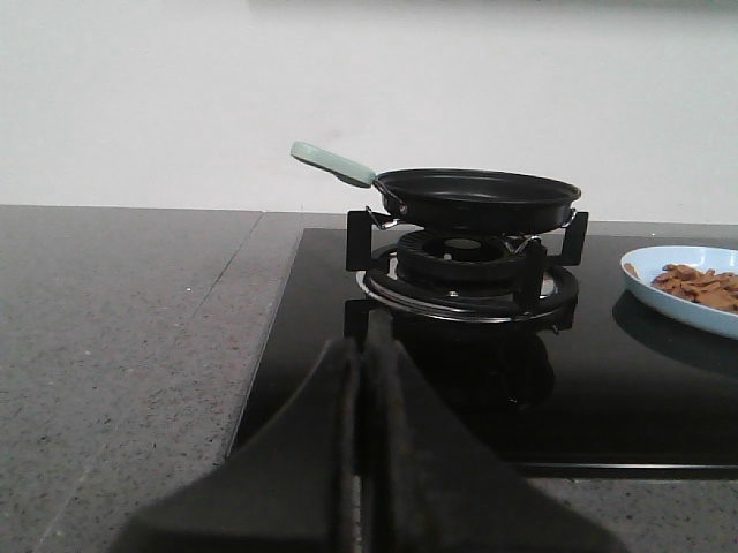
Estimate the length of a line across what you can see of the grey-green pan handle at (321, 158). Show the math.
Physical span ≈ 6.2 cm
Opposite edges: (292, 145), (373, 182)
Span in pixels = √((373 − 292)² + (182 − 145)²) = 89 px
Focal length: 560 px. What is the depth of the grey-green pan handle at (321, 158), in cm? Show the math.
Depth = focal length × physical span ÷ span in pixels = 560 × 6.2 ÷ 89 = 39.0 cm
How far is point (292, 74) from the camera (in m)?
0.694
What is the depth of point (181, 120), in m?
0.708
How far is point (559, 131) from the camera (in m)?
0.726
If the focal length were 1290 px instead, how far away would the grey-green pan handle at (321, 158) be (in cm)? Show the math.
Depth = focal length × physical span ÷ span in pixels = 1290 × 6.2 ÷ 89 = 89.9 cm
